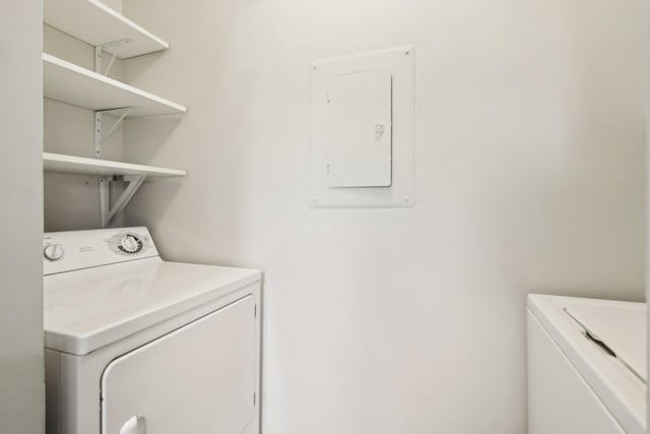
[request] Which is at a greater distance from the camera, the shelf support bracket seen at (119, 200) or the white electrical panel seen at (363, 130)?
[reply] Of the two, the shelf support bracket seen at (119, 200) and the white electrical panel seen at (363, 130), the farther is the shelf support bracket.
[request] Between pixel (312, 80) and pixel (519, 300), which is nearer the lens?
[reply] Between pixel (519, 300) and pixel (312, 80), the one closer to the camera is pixel (519, 300).
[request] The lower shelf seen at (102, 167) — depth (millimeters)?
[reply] Looking through the camera, the lower shelf seen at (102, 167) is about 1102 mm away.
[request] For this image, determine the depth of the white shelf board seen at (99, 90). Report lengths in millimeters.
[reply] From the lens, the white shelf board seen at (99, 90) is about 1170 mm away.
